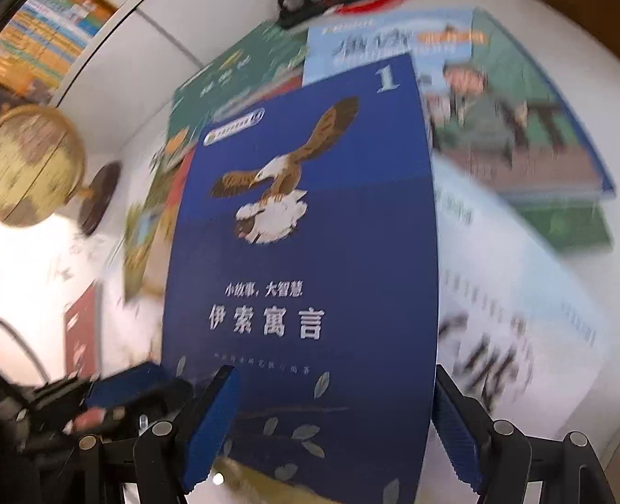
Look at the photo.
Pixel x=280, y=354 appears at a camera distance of 12.1cm.
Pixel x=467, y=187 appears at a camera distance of 12.4cm.
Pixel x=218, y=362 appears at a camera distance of 13.9cm.
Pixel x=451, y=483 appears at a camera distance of 8.9cm.
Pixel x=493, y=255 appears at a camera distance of 11.2cm.
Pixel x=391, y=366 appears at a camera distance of 9.7cm.
